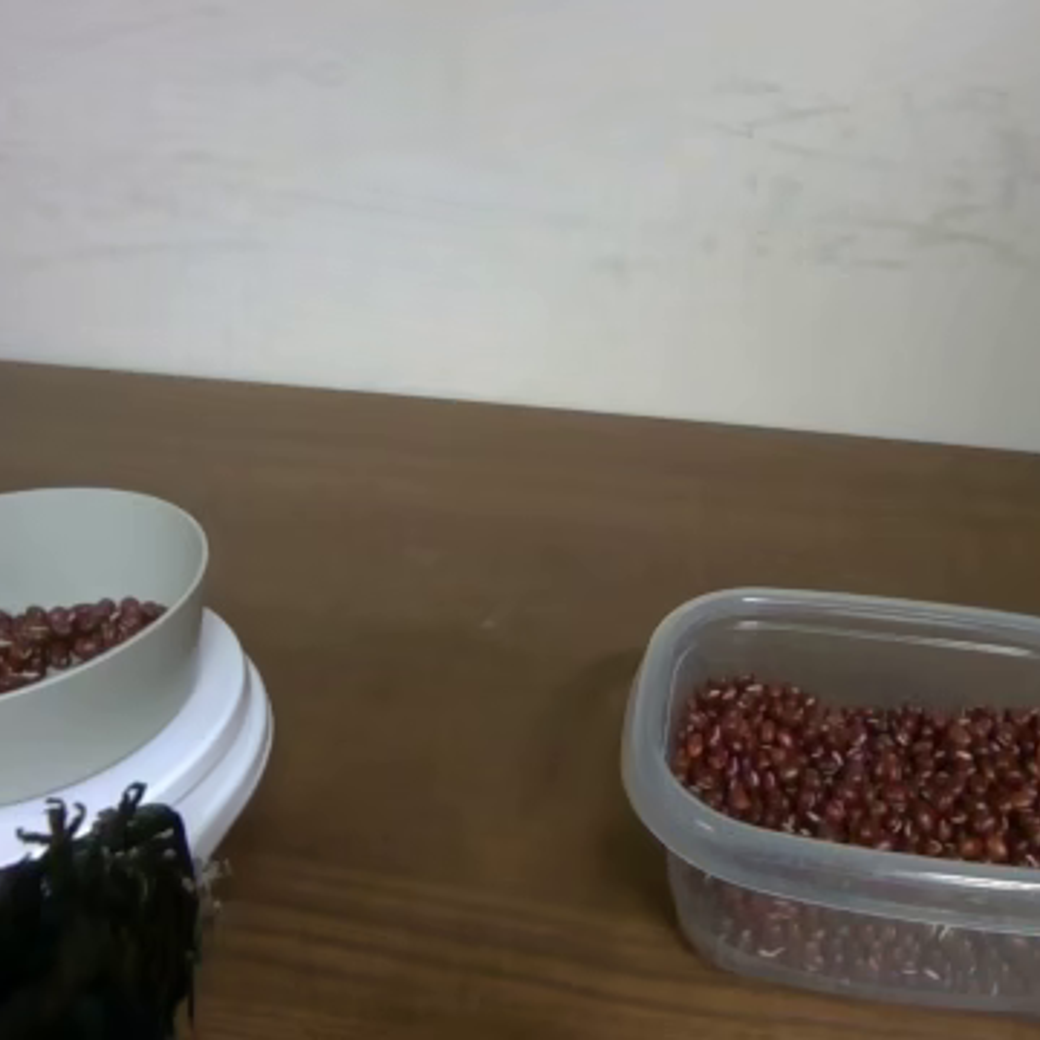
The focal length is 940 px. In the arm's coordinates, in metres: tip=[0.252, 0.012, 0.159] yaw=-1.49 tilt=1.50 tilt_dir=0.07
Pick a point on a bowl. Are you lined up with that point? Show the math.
Bowl: pixel (65, 547)
Going straight down, the gripper lands: below the image
Gap right in the image: about -0.205 m
Gap up in the image: about 0.217 m
Image right, in the arm's axes = (cos(yaw), sin(yaw)) = (cos(-1.49), sin(-1.49)) = (0.081, -0.997)
Image up, in the arm's axes = (-sin(yaw), cos(yaw)) = (0.997, 0.081)
Move = gap right * image right + gap up * image up = -0.205 * (0.081, -0.997) + 0.217 * (0.997, 0.081) = (0.200, 0.222) m
New position = tip + move = (0.252, 0.012) + (0.200, 0.222) = (0.452, 0.234) m
Distance to move = sqrt(0.200^2 + 0.222^2) = 0.299 m
Lined up (within 0.02 m)? 0.299 >= 0.02, so no
